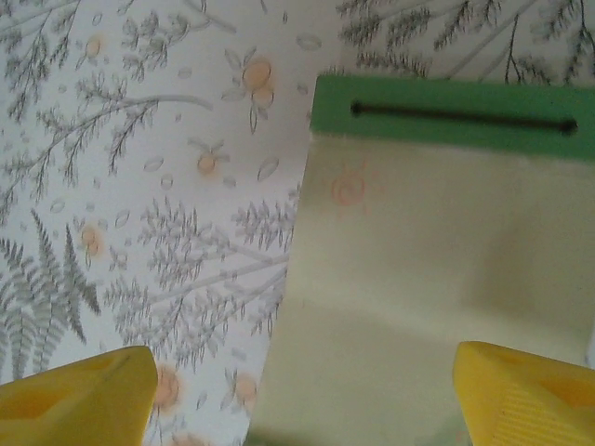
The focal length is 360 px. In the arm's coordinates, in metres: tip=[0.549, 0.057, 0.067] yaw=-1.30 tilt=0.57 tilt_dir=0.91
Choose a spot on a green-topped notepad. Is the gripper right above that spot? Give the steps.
Green-topped notepad: pixel (446, 242)
Where the gripper would land: (335, 329)
Gap right in the image ≈ 0.035 m
Gap up in the image ≈ 0.029 m
Image right, in the arm's axes = (cos(yaw), sin(yaw)) = (cos(-1.30), sin(-1.30)) = (0.267, -0.964)
Image up, in the arm's axes = (-sin(yaw), cos(yaw)) = (0.964, 0.267)
Move = gap right · image right + gap up · image up = 0.035 · (0.267, -0.964) + 0.029 · (0.964, 0.267) = (0.037, -0.026) m
Target = tip + move = (0.549, 0.057) + (0.037, -0.026) = (0.586, 0.031) m
Distance to move = √(0.037² + (-0.026)²) = 0.045 m
Lined up (within 0.02 m)? 0.045 ≥ 0.02, so no
